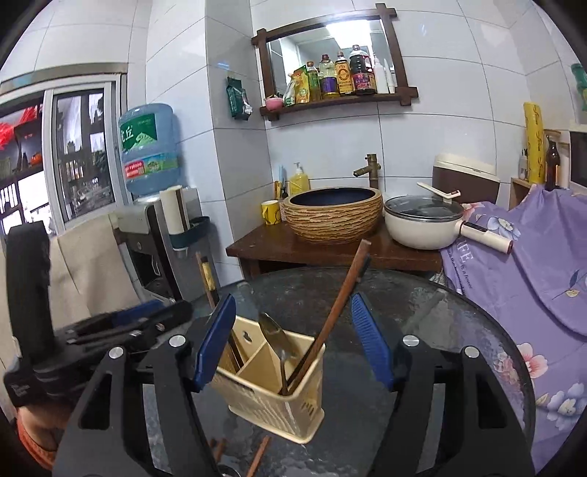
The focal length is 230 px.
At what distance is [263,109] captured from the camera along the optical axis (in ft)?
3.326

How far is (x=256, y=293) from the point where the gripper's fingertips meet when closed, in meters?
0.457

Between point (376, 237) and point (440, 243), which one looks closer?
point (440, 243)

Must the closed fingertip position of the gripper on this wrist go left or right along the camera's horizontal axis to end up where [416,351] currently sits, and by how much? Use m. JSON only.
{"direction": "right", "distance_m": 0.046}

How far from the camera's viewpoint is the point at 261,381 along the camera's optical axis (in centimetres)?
21.9

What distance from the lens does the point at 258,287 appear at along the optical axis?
0.593 m

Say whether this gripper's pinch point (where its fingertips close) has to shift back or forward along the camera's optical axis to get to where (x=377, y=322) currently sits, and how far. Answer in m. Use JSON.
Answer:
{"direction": "back", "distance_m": 0.039}

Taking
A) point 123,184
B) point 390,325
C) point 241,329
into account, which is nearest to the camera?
point 390,325

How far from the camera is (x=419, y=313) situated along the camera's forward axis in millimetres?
396

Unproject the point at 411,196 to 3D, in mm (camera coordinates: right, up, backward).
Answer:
(432, 147, -737)

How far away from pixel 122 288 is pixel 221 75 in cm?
111.1

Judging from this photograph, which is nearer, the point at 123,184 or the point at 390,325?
the point at 390,325

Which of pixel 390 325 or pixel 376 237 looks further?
pixel 376 237

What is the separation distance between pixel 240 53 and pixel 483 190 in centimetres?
126.1

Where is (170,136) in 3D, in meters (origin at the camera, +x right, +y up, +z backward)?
(-0.523, 0.426, -0.792)

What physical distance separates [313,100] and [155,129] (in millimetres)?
701

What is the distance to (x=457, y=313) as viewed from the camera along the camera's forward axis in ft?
1.178

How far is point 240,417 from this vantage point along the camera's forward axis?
0.798ft

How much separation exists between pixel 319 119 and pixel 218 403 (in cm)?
113.4

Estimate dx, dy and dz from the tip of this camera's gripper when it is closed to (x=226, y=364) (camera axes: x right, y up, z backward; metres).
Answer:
(-0.086, -0.126, -0.114)

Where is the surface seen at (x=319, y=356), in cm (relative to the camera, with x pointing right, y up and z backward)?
(2.3, -10.5, -17.7)

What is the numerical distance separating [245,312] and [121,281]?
82.7 cm

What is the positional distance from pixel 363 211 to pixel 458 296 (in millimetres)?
404

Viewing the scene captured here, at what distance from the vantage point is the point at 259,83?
1.020 m

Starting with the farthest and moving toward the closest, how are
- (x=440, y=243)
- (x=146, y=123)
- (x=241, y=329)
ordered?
(x=146, y=123) → (x=440, y=243) → (x=241, y=329)

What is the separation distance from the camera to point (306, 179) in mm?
1106

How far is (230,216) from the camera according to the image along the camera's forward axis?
0.931m
